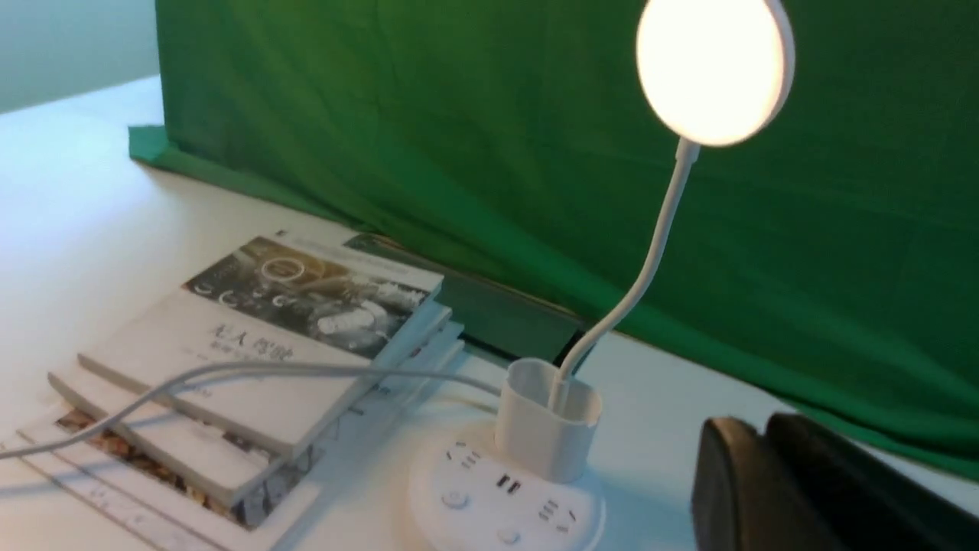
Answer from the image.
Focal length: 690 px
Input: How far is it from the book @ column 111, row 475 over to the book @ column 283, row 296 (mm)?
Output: Approx. 194 millimeters.
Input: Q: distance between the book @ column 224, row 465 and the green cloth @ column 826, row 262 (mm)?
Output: Approx. 493 millimeters.
